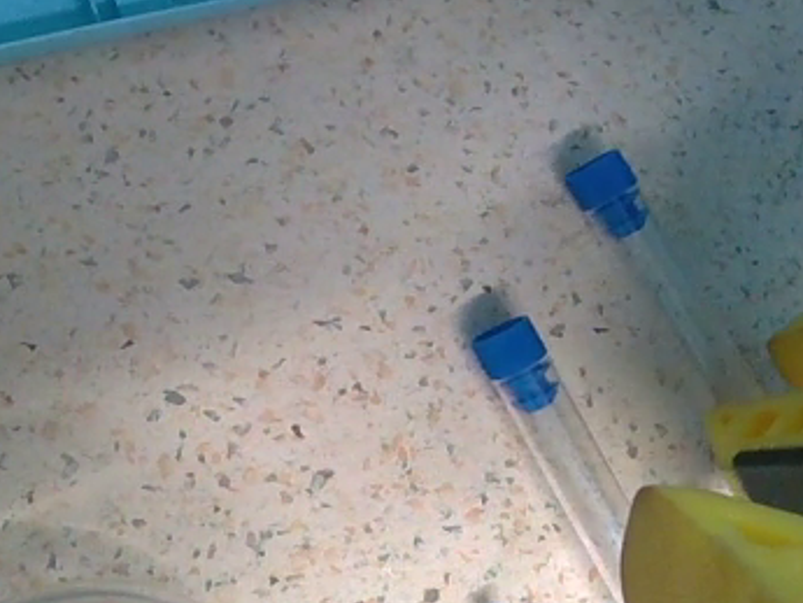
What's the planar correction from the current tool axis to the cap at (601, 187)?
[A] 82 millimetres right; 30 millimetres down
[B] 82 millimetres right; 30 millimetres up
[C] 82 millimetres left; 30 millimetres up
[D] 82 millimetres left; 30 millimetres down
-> A
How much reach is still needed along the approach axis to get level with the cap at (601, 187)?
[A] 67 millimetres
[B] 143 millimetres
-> B
